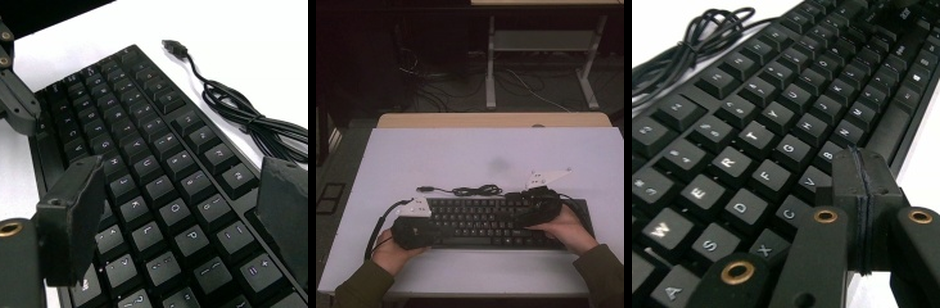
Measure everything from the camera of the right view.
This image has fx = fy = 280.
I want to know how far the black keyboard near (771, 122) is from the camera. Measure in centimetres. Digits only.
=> 15
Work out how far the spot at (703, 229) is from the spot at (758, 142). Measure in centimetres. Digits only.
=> 5
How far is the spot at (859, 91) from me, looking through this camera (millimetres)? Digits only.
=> 181
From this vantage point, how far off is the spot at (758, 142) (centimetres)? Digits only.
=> 14
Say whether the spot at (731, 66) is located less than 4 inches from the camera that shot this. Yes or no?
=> no
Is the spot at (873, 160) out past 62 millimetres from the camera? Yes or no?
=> yes
